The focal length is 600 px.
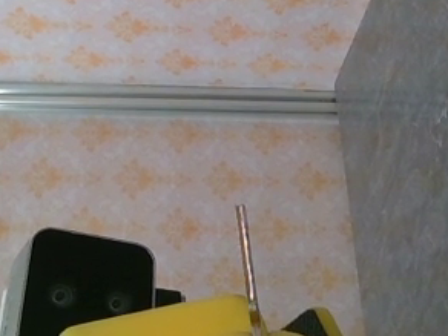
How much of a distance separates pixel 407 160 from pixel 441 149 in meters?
0.08

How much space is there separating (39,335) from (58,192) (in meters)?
0.67

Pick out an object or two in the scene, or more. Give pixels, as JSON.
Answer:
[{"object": "thin key", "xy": [247, 266]}]

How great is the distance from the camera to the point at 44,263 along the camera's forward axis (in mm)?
193

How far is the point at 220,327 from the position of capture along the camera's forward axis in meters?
0.11

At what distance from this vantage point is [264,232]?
823 millimetres

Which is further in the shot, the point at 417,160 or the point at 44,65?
the point at 44,65

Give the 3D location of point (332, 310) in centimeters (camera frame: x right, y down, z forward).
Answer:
(14.2, 18.6, 78.5)

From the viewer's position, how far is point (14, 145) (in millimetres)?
851

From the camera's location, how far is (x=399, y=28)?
1.908 ft

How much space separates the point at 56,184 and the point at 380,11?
0.48 meters

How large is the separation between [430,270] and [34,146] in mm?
570

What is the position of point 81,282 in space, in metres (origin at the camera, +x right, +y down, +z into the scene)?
(-0.045, 0.036, 0.196)

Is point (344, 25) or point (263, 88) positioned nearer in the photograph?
point (344, 25)

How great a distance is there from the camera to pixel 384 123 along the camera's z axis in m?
0.63

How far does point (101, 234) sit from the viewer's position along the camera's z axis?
2.652ft

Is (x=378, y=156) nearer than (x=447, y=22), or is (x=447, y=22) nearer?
(x=447, y=22)

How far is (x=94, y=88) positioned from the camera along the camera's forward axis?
86.3 centimetres
